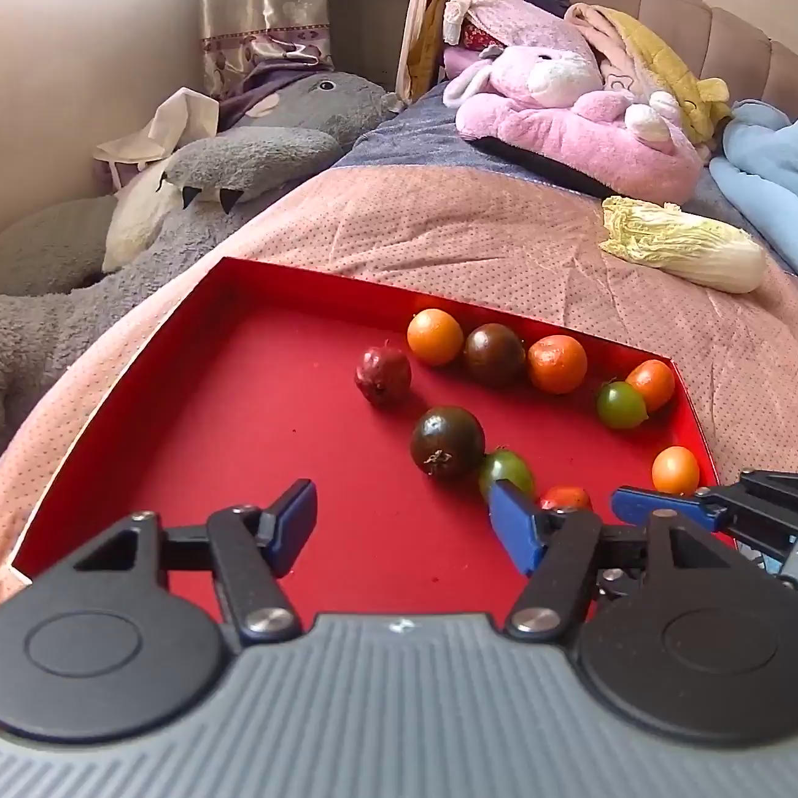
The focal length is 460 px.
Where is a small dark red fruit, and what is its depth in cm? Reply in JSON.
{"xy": [384, 367], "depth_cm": 24.5}
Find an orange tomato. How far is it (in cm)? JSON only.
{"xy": [674, 466], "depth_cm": 23.0}
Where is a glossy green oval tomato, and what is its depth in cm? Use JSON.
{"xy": [619, 402], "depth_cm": 26.4}
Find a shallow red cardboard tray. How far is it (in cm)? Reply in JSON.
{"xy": [241, 400], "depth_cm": 24.6}
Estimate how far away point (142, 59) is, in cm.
88.2
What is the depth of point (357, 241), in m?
0.375
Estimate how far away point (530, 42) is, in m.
0.907
